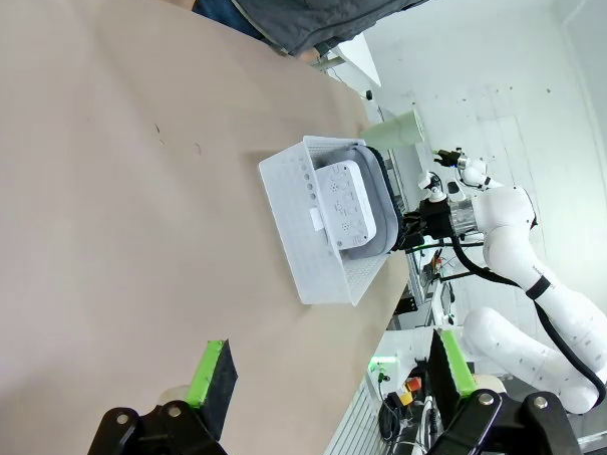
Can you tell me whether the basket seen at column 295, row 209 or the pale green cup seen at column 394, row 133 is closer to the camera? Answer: The basket is closer to the camera.
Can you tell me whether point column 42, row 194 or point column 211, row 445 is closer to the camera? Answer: Point column 211, row 445 is closer to the camera.
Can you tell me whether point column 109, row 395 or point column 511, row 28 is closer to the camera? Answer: Point column 109, row 395 is closer to the camera.
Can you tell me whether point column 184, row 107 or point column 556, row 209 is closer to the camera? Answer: Point column 184, row 107 is closer to the camera.
